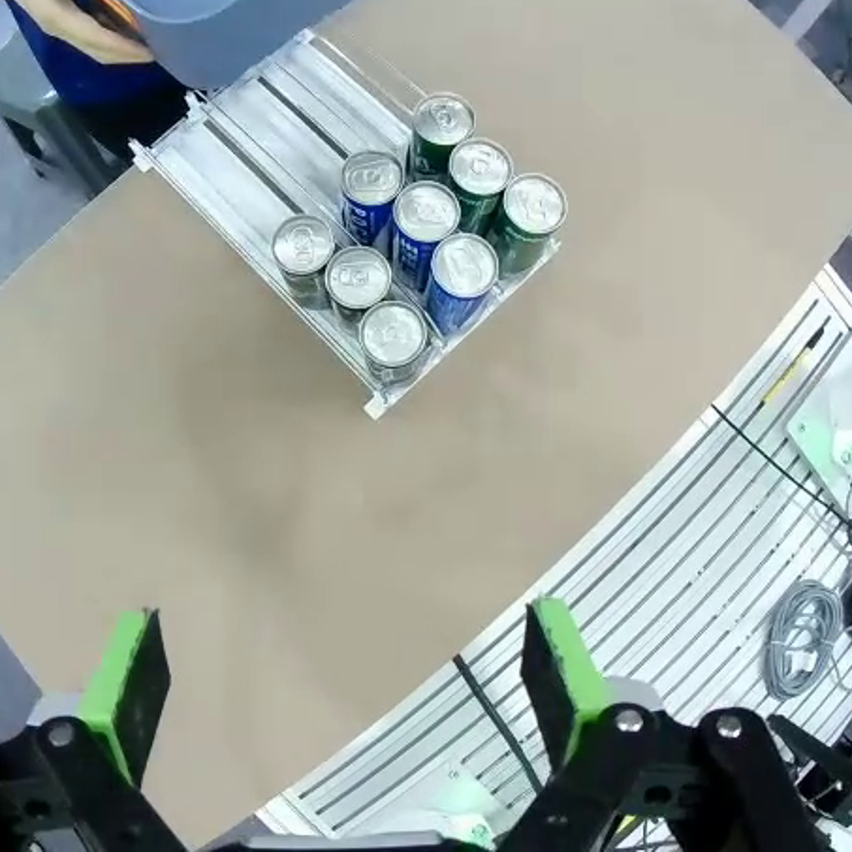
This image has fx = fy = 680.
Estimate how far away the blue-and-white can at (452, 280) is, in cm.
52.1
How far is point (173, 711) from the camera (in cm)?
60.9
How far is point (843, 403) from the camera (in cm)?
70.8
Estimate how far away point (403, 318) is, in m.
0.52
